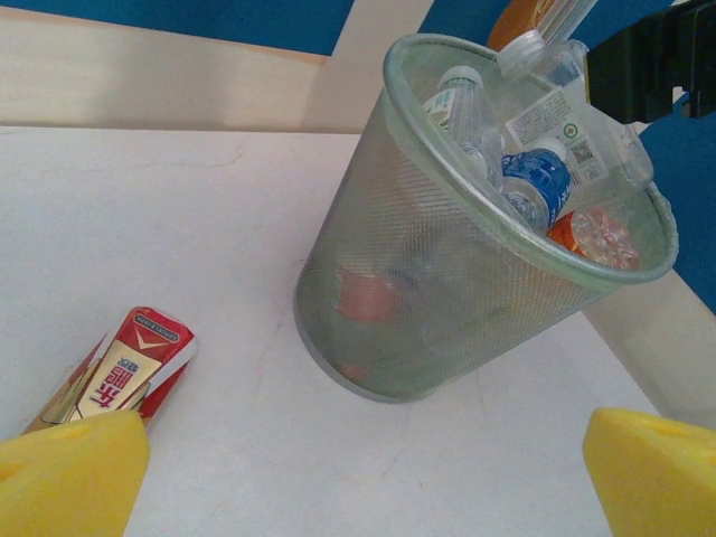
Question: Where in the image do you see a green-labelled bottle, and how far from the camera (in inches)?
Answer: (452,100), 12.9 inches

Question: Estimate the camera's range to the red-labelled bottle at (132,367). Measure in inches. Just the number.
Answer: 12.6

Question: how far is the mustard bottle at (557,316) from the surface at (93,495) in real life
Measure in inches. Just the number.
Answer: Not in the image.

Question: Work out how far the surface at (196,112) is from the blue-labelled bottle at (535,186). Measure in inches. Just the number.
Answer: 17.9

